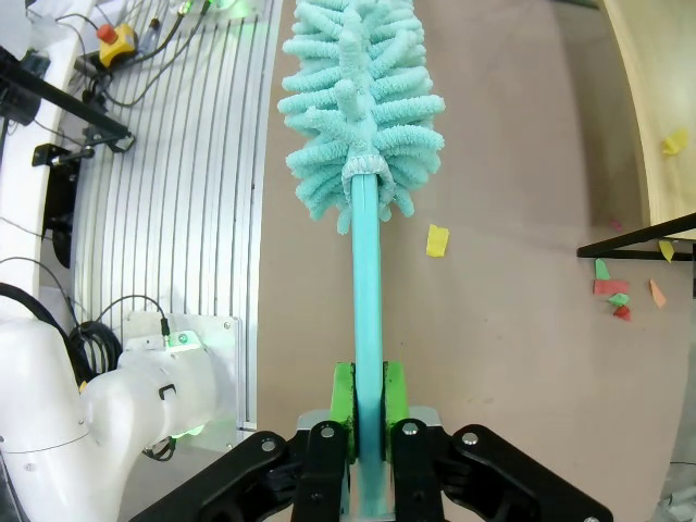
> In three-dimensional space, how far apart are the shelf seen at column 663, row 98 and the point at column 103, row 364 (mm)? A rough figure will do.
947 mm
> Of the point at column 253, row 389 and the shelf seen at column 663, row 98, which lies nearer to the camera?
the shelf seen at column 663, row 98
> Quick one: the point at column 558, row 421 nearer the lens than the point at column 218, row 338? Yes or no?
yes
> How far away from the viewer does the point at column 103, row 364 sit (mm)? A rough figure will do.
656 mm
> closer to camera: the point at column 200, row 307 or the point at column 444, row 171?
the point at column 444, row 171
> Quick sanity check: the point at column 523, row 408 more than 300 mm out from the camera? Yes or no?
yes
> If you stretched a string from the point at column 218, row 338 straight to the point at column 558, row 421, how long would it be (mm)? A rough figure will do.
530 mm
